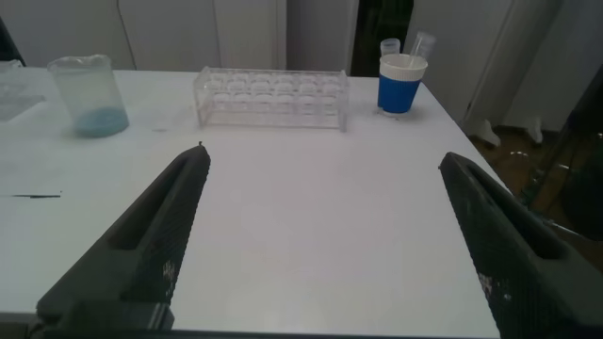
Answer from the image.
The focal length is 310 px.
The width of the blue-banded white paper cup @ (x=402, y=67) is 0.06m.
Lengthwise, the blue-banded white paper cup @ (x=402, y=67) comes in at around 0.10m.
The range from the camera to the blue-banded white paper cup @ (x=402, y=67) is 0.51m.
